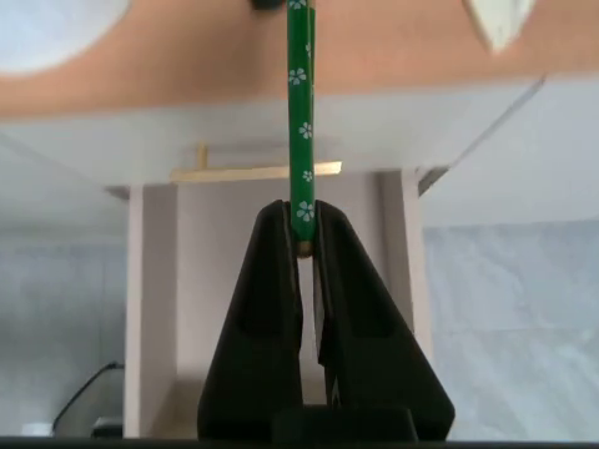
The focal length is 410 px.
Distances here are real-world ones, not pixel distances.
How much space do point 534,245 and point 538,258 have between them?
31 mm

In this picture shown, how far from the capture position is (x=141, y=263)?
0.506 m

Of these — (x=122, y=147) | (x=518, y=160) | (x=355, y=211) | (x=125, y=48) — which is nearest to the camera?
(x=125, y=48)

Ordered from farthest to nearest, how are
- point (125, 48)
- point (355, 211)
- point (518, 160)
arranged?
1. point (355, 211)
2. point (518, 160)
3. point (125, 48)

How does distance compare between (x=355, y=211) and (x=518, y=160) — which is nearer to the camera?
(x=518, y=160)

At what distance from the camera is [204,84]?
0.678 feet

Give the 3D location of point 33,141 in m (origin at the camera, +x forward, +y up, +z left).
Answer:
(0.287, 0.062, 0.198)

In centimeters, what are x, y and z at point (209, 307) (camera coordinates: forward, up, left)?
(62.6, -12.8, 14.2)

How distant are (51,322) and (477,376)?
100.1 centimetres

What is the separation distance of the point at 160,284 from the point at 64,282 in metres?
0.570

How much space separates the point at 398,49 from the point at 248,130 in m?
0.124

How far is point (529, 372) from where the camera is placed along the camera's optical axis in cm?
91.5

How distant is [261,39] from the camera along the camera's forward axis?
0.692 ft

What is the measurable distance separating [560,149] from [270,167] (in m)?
0.272

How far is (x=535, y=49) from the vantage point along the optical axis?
0.210m

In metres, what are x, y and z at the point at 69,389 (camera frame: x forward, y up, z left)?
(0.938, -0.397, 0.553)

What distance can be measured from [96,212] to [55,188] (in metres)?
0.133

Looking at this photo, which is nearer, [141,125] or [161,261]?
[141,125]

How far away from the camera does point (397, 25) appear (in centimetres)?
21.0

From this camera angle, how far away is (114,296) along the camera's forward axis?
3.163ft

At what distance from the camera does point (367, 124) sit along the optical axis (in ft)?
0.990

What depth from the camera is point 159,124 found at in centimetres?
27.5

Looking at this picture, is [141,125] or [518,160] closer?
[141,125]
